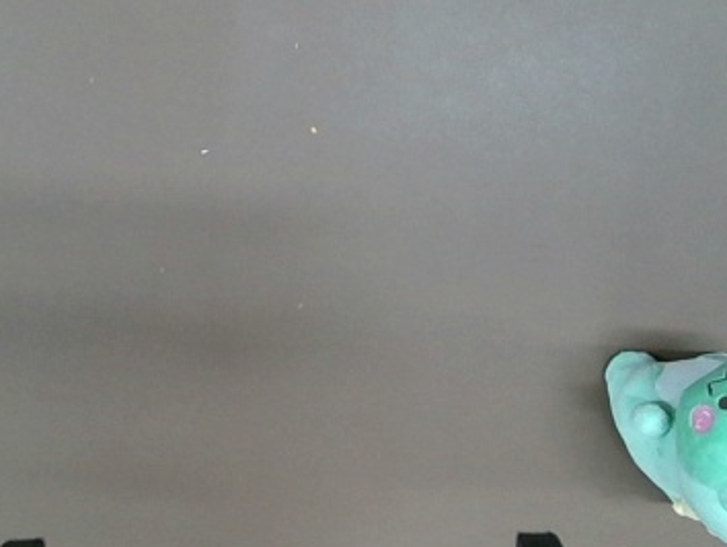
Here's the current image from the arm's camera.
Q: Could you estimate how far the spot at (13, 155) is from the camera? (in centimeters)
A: Its depth is about 59.0 cm.
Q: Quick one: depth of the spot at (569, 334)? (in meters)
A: About 0.619 m from the camera.
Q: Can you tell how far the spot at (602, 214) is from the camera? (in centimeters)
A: That's 60.2 cm.
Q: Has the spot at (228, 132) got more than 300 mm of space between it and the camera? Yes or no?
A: Yes.
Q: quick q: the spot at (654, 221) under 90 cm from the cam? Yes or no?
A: Yes.
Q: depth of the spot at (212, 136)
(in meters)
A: Estimated at 0.589 m.
